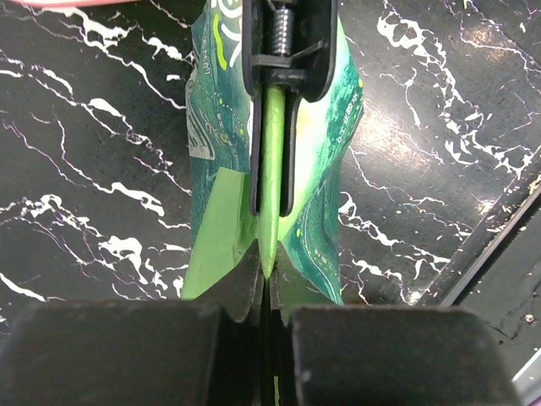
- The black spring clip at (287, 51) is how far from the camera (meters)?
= 0.099
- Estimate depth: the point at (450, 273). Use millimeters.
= 350
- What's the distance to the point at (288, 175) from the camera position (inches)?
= 4.4
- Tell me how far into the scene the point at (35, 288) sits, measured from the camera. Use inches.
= 12.6
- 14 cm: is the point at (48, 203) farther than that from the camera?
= yes
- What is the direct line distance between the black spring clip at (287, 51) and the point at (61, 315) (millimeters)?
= 92
